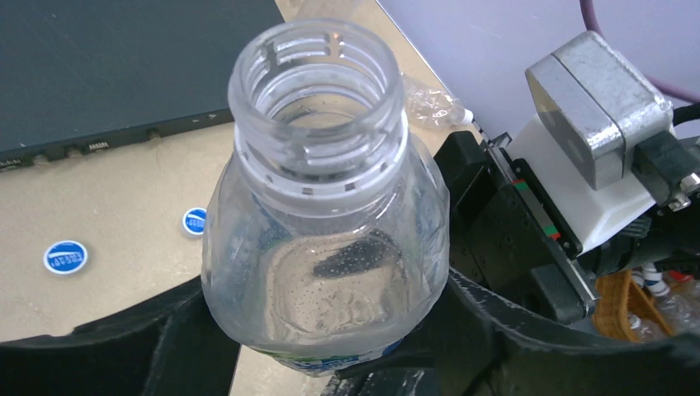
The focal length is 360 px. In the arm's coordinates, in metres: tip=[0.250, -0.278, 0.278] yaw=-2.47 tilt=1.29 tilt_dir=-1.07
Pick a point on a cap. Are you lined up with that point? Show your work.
Cap: at (66, 253)
Going straight down, the gripper lands at: (213, 311)
Error right in the image ≈ -0.130 m
Error up in the image ≈ 0.038 m
Image right, in the arm's axes = (cos(yaw), sin(yaw)) = (cos(-2.47), sin(-2.47)) = (-0.783, -0.622)
Image up, in the arm's axes = (-sin(yaw), cos(yaw)) = (0.622, -0.783)
Move = error right × image right + error up × image up = -0.130 × (-0.783, -0.622) + 0.038 × (0.622, -0.783) = (0.125, 0.051) m
New position = tip + move = (0.250, -0.278) + (0.125, 0.051) = (0.375, -0.227) m
Length of the move = √(0.125² + 0.051²) = 0.135 m
Lined up (within 0.02 m)? 0.135 ≥ 0.02, so no
